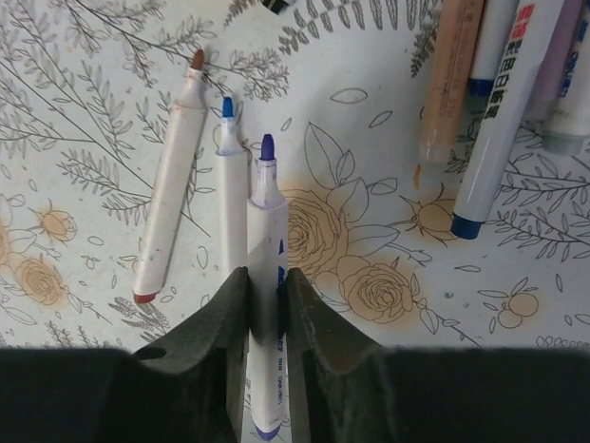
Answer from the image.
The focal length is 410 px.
the spot at pixel (201, 163) depth value ... 16.5 centimetres
distance to the spot at pixel (447, 325) minus distance to the spot at pixel (301, 25) ... 2.7 centimetres
the spot at pixel (381, 151) depth from viewpoint ... 14.9 centimetres
distance the spot at pixel (381, 151) to the spot at pixel (201, 163) ... 7.0 centimetres
sensor-to-spot at pixel (490, 48) distance ... 12.4 centimetres
the spot at pixel (301, 25) to the spot at pixel (390, 169) straight line ... 5.9 centimetres
measured depth of the spot at pixel (390, 169) ... 15.1 centimetres
